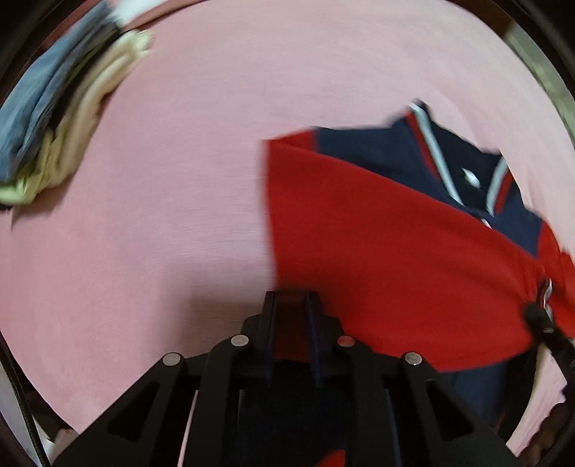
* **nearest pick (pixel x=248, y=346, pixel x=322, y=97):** pixel x=248, y=346
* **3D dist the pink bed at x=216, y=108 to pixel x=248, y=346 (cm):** 15.9
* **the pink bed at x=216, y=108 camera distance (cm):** 13.9
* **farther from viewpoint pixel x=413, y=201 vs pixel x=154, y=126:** pixel x=154, y=126
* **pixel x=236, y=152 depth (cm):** 12.9
